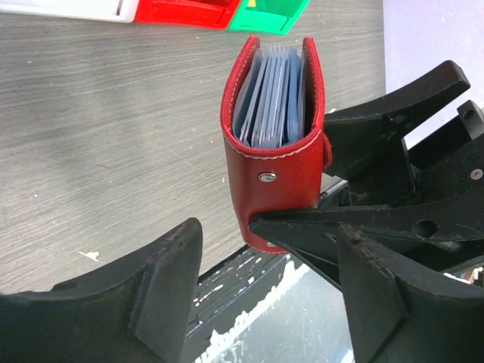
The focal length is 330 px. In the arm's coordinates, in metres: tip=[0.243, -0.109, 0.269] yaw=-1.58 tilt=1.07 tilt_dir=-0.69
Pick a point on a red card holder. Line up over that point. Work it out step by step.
Red card holder: pixel (274, 175)
Spot straight below the gripper: (254, 220)
Error right in the picture ≈ -0.011 m, ignoring height (the point only appears right of the landing spot because of the viewpoint)
Error up in the picture ≈ 0.023 m
Picture right, in the arm's axes = (cos(yaw), sin(yaw)) = (cos(-1.58), sin(-1.58)) = (-0.009, -1.000)
Picture up, in the arm's axes = (-sin(yaw), cos(yaw)) = (1.000, -0.009)
Move = error right * picture right + error up * picture up = -0.011 * (-0.009, -1.000) + 0.023 * (1.000, -0.009) = (0.023, 0.011) m
Target = tip + move = (0.243, -0.109) + (0.023, 0.011) = (0.266, -0.098) m
Length of the move = sqrt(0.023^2 + 0.011^2) = 0.025 m
Already lined up (within 0.02 m)? 0.025 >= 0.02, so no
